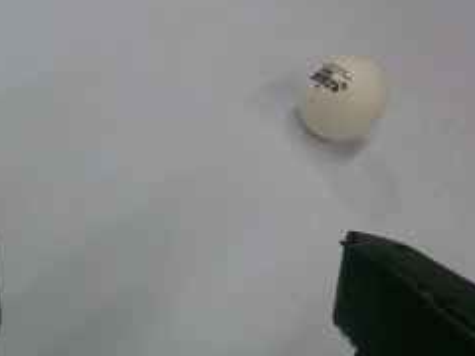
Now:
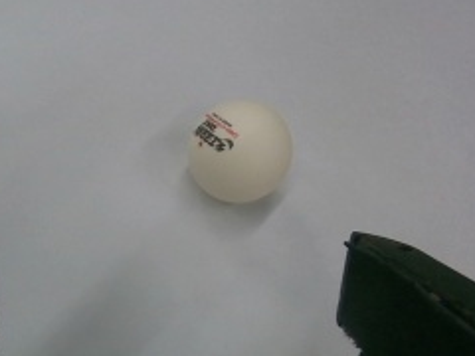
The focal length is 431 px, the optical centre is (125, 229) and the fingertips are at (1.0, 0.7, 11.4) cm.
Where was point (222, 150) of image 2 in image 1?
[336, 91]
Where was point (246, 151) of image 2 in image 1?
[352, 95]
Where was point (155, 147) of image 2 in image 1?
[266, 92]
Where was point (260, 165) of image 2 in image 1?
[361, 109]
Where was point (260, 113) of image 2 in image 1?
[368, 67]
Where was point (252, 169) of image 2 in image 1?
[354, 111]
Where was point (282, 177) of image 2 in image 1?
[376, 120]
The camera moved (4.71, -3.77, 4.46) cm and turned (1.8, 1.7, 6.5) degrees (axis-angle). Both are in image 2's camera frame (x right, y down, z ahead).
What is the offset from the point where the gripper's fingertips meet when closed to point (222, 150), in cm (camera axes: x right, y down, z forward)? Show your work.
Same point in image 1: (336, 91)
Lens distortion: small
Corrected for the turn = (336, 91) rotated by (-1.8, -1.7, -6.5) degrees = (303, 86)
Shift in x = 303 - 222 = 81 px
Pixels from centre = 303 - 125 = 178 px
Depth = (focal length * move right - pixels from centre * move ahead) / shift = (431 * 4.71 - 178 * 4.46) / 81 = (2030.01 - 793.88) / 81 = 1236.13 / 81 = 15.3 cm
Right of the camera = (x - centre x) * depth / focal length = (222 - 125) * 15.3 / 431 = 3.4 cm
Down from the camera = (y - centre y) * depth / focal length = (150 - 229) * 15.3 / 431 = -2.8 cm
From the fingertips = (right, down, depth) - fingertips = (3.4, -2.8, 15.3) - (1.0, 0.7, 11.4) = (2.4, -3.5, 3.9) cm
Would the fingertips close on that exact spot? no
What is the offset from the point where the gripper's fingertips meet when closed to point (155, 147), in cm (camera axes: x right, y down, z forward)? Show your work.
Same point in image 1: (266, 92)
Lens distortion: small
Corrected for the turn = (266, 92) rotated by (-1.8, -1.7, -6.5) degrees = (235, 94)
Shift in x = 235 - 155 = 80 px
Pixels from centre = 235 - 125 = 110 px
Depth = (focal length * move right - pixels from centre * move ahead) / shift = (431 * 4.71 - 110 * 4.46) / 80 = (2030.01 - 490.6) / 80 = 1539.41 / 80 = 19.2 cm
Right of the camera = (x - centre x) * depth / focal length = (155 - 125) * 19.2 / 431 = 1.3 cm
Down from the camera = (y - centre y) * depth / focal length = (147 - 229) * 19.2 / 431 = -3.7 cm
From the fingertips = (right, down, depth) - fingertips = (1.3, -3.7, 19.2) - (1.0, 0.7, 11.4) = (0.3, -4.4, 7.8) cm
Would the fingertips close on that exact spot? no
